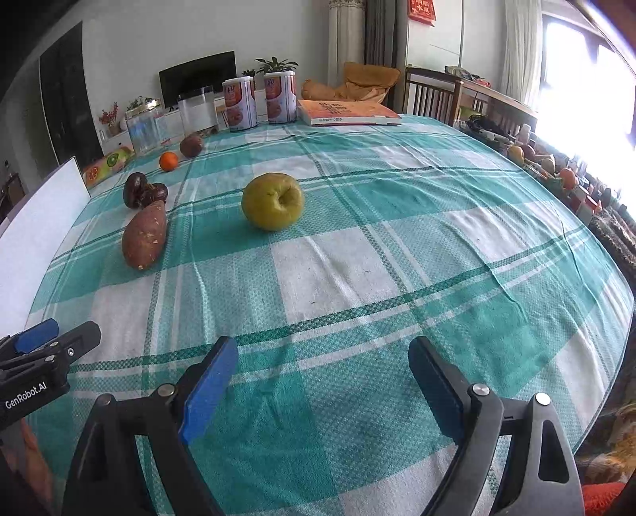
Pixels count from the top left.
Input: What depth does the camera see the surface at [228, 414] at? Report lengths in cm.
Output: about 10.3 centimetres
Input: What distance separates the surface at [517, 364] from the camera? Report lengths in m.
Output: about 0.113 metres
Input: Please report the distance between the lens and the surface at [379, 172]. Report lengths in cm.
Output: about 27.3 centimetres
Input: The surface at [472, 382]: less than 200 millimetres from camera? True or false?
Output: true
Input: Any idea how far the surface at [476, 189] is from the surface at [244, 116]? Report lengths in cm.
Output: about 44.2 centimetres
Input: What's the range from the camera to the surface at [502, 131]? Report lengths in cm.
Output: about 57.1 centimetres
